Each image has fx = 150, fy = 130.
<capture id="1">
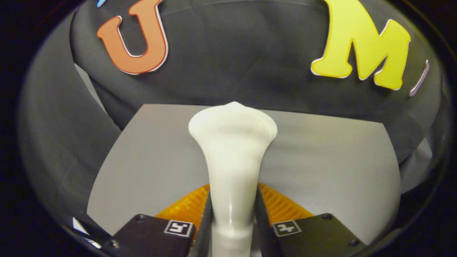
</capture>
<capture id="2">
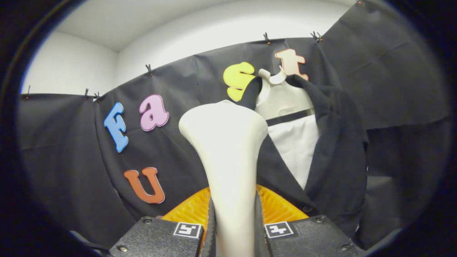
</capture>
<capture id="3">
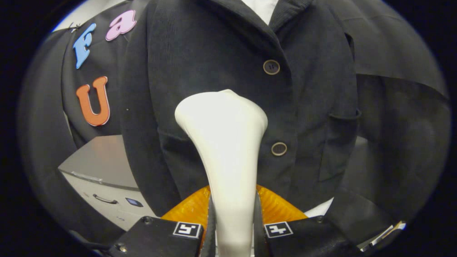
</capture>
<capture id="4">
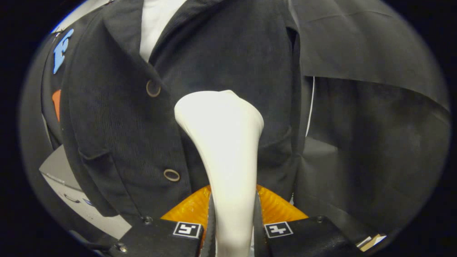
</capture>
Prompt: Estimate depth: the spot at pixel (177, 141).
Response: about 163 mm

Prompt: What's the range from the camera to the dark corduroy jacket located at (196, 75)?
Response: about 160 mm

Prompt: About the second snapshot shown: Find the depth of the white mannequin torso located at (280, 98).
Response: about 304 mm

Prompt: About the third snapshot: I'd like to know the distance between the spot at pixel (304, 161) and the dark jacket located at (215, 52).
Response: about 225 mm

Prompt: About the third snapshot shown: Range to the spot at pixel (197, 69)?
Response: about 160 mm

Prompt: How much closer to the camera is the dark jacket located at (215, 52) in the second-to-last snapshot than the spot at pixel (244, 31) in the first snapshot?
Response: 93 mm

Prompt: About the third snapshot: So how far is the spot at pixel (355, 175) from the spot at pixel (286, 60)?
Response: about 895 mm

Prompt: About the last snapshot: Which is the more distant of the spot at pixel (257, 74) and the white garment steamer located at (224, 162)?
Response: the spot at pixel (257, 74)

